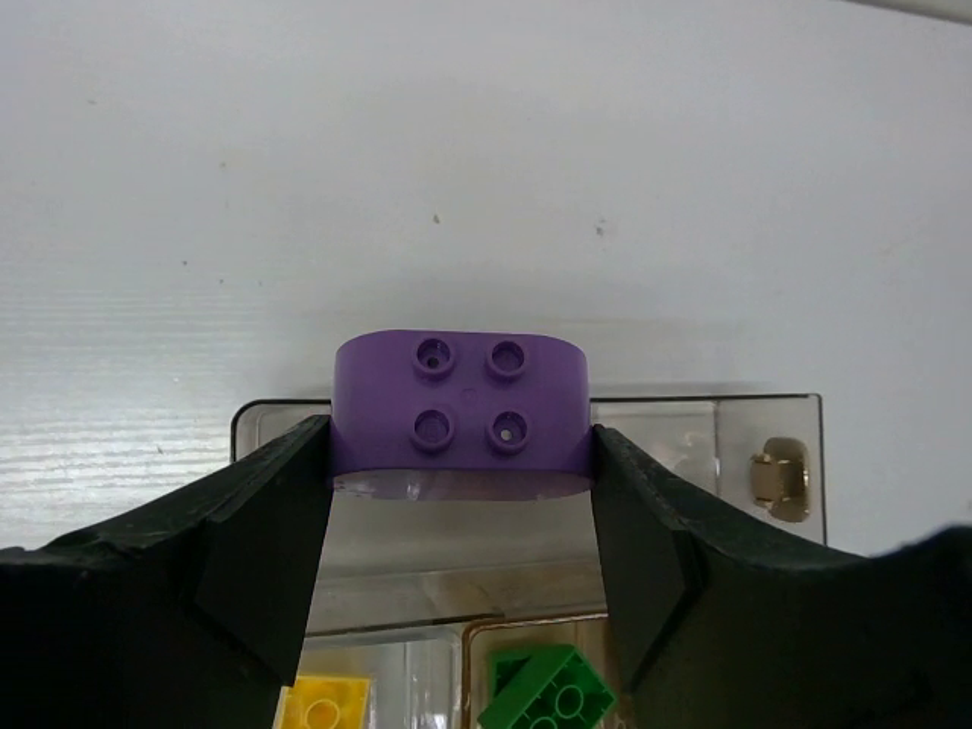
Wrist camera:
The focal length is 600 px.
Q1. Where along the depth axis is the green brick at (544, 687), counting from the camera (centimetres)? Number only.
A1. 23.4

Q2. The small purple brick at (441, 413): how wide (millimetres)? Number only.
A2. 57

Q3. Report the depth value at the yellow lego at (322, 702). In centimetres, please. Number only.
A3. 22.3

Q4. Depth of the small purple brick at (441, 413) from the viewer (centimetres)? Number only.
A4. 12.4

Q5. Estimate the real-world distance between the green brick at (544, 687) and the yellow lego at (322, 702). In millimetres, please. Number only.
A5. 85

